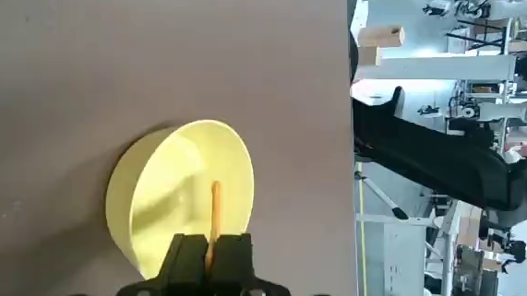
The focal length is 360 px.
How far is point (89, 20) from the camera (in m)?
0.214
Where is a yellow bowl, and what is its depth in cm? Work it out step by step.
Location: (160, 195)
Endpoints: (108, 226), (249, 156)
Size in pixels = √((249 - 108)² + (226 - 156)²) = 157 px
Actual size ≈ 11.3 cm
Depth = focal length · actual size / size in pixels = 360 · 11.3 / 157 = 25.9 cm
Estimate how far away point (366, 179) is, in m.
2.544
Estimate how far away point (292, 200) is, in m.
0.435
